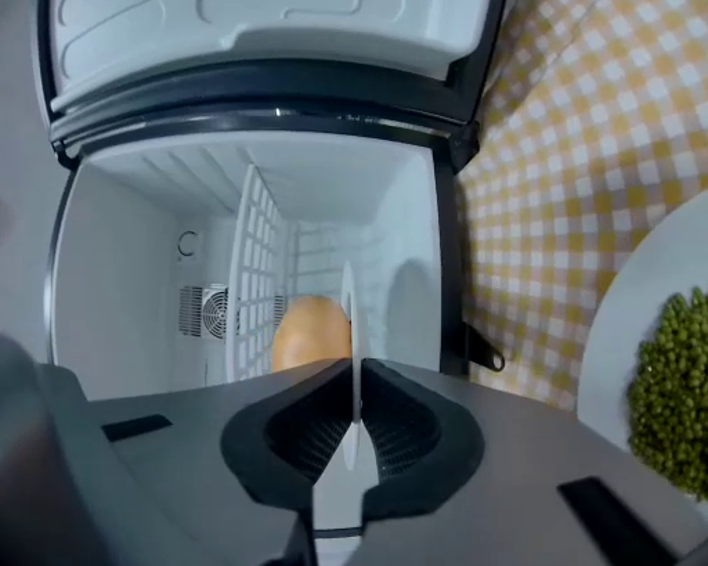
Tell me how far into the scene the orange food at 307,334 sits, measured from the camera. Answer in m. 0.131 m
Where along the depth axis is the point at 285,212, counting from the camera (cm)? 31.7 cm
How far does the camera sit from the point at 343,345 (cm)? 13.2 cm
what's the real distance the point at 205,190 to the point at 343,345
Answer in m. 0.271 m
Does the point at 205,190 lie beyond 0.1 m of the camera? Yep
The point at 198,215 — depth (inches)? 12.3 in
